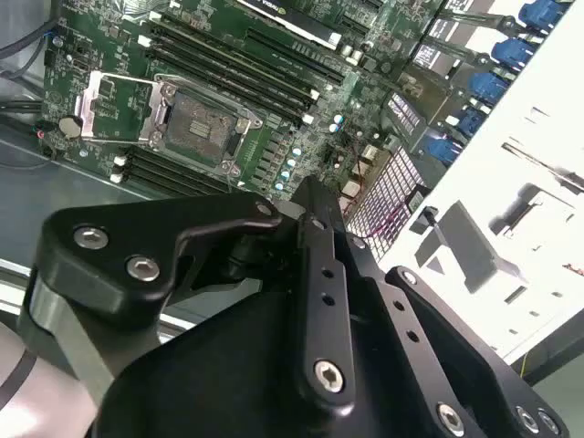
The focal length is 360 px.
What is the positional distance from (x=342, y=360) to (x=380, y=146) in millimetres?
289

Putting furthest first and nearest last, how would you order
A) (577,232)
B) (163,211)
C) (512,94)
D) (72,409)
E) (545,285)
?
1. (545,285)
2. (577,232)
3. (72,409)
4. (512,94)
5. (163,211)

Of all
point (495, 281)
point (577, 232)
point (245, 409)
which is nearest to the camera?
point (245, 409)

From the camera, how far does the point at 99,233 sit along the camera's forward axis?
0.247 feet

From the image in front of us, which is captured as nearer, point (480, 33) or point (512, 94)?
point (512, 94)

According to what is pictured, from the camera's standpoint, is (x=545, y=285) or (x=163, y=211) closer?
(x=163, y=211)

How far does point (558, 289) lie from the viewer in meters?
0.46

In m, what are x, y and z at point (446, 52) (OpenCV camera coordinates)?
(0.109, -0.115, 0.250)

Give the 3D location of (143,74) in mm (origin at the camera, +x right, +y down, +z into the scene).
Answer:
(-131, -126, 319)

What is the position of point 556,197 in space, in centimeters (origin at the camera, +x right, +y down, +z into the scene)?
(27.9, -2.0, 37.6)

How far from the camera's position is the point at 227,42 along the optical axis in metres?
0.30

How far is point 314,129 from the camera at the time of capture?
34.1 cm

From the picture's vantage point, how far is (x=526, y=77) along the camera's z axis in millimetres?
169

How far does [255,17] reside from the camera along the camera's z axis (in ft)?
0.96

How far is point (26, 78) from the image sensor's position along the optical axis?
1.115 feet

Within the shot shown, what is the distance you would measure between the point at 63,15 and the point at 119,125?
96mm

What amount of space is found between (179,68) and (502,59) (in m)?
0.25

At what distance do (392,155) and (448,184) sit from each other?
11.8 centimetres

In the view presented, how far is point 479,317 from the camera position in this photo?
489 mm

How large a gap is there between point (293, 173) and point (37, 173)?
242 millimetres

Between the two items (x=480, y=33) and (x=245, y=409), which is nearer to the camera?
(x=245, y=409)

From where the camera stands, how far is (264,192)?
37.9cm

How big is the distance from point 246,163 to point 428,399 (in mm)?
315
